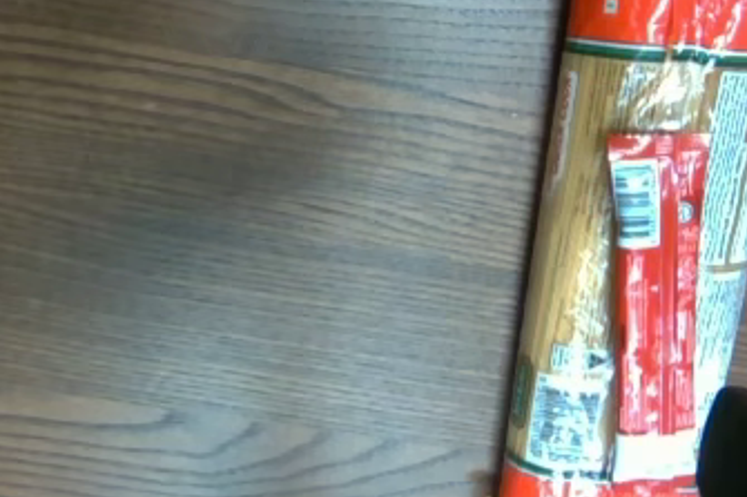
- I need the distance from the fingertips to the small barcode label near [632, 172]. Report lengths in cm.
- About 20.2 centimetres
